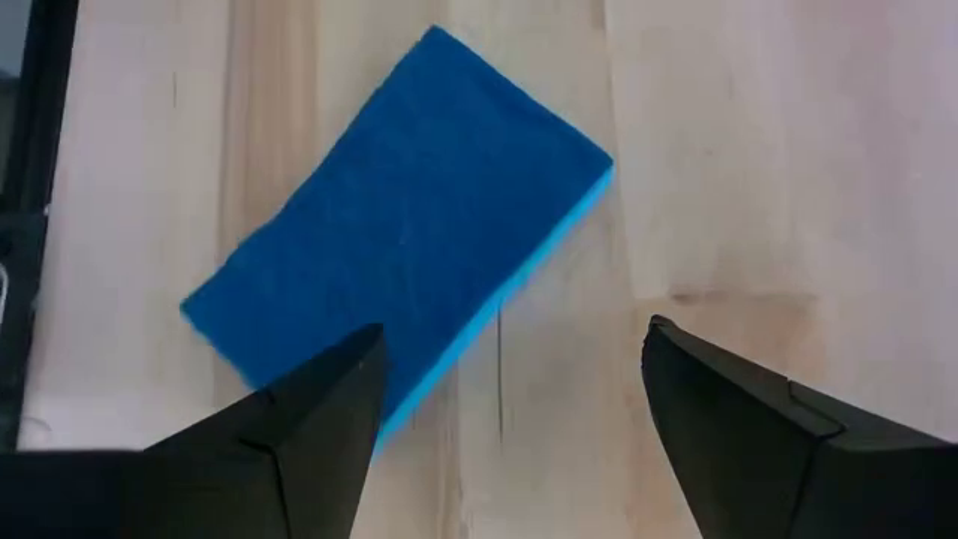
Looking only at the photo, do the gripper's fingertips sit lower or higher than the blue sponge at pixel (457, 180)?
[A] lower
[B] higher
[A] lower

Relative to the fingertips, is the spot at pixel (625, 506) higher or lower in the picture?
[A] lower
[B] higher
[A] lower

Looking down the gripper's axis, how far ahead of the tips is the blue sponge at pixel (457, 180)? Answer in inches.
1in

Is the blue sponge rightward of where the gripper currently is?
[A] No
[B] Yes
[A] No

